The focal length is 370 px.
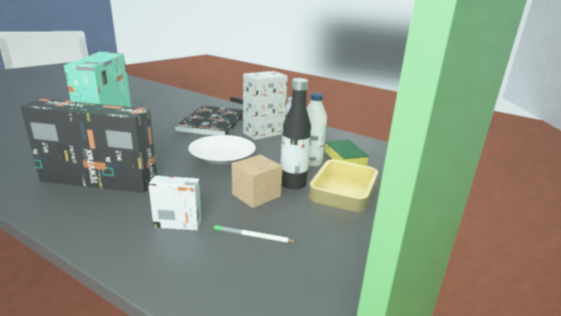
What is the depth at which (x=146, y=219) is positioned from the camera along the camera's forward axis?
26.98 inches

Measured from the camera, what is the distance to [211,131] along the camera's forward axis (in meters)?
1.074

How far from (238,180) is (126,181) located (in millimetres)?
221

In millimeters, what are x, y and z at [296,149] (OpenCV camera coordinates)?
(34, -18, 769)

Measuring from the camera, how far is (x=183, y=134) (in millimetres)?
1076

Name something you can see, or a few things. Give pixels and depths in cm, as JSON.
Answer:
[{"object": "bottle", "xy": [295, 139], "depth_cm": 76.0}, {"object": "box", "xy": [256, 180], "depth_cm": 71.2}, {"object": "plate", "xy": [221, 149], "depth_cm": 98.1}]

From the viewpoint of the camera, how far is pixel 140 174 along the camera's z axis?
751mm

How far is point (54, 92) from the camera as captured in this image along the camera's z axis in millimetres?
1381

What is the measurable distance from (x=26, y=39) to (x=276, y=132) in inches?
74.17

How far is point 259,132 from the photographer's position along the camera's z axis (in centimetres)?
106.3

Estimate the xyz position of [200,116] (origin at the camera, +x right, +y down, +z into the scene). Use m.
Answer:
(-0.245, -0.127, 1.174)

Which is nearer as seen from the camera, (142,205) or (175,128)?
(142,205)

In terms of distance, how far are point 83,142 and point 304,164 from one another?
431 mm

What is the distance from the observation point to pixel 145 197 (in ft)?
2.468

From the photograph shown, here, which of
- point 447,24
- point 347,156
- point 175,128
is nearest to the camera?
point 447,24

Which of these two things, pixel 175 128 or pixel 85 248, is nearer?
pixel 85 248

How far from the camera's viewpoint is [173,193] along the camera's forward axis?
0.631 metres

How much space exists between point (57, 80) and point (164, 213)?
117.0cm
